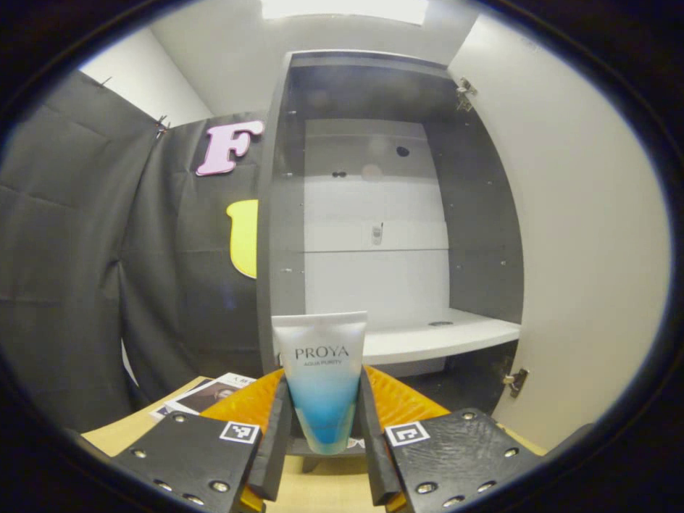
Comparing how far the point at column 353, row 321 and the point at column 474, row 385 are from the camera, the nearer is the point at column 353, row 321.
The distance between the lens and the point at column 277, row 295 is 274mm.
The estimated depth of the point at column 509, row 268 from the camera is 311mm.
The estimated depth of the point at column 366, row 380 from the camera is 111mm.
The real-world distance between the point at column 277, row 295 and the point at column 509, row 268 is approximately 362mm.
The camera sees the point at column 303, row 194 at a depth of 533mm.
Seen from the camera, the point at column 335, row 245 lies at a depth of 537mm.
